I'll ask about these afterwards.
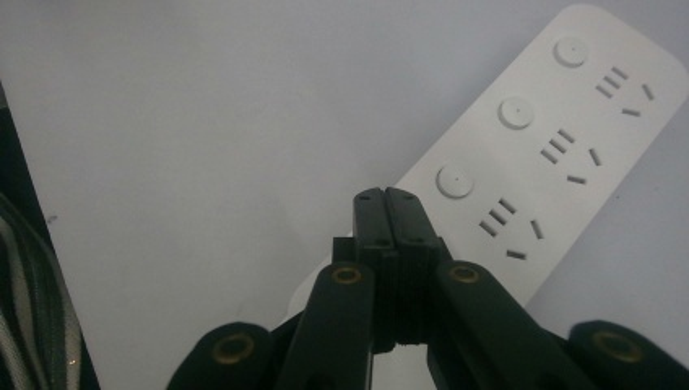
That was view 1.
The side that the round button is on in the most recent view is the right.
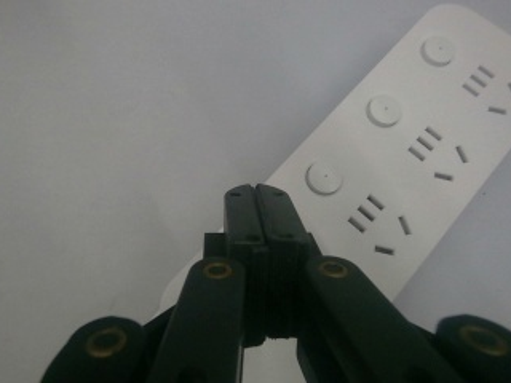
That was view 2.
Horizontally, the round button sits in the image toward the right.
